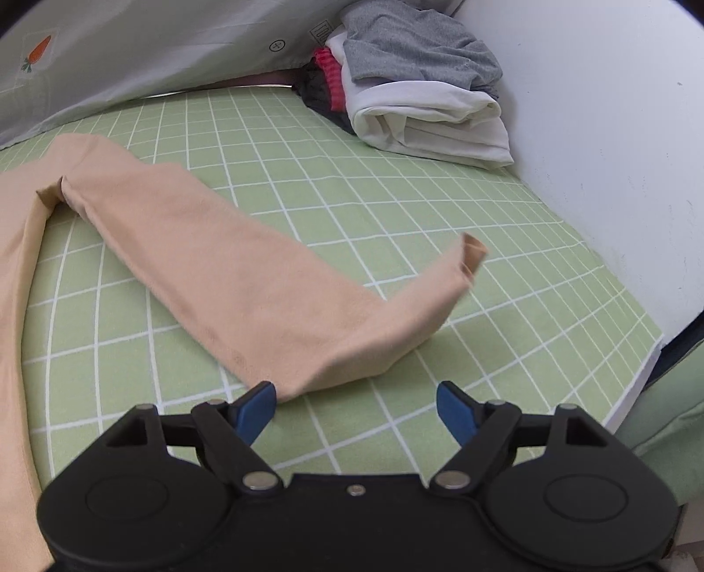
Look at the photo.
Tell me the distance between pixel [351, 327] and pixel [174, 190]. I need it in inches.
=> 7.2 inches.
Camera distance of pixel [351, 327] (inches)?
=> 7.7 inches.
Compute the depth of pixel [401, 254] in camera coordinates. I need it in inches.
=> 10.2 inches.
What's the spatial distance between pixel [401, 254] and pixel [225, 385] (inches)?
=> 6.6 inches.
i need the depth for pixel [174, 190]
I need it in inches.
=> 8.8 inches.
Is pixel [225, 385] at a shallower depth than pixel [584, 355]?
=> Yes.
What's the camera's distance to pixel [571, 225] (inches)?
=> 15.9 inches.
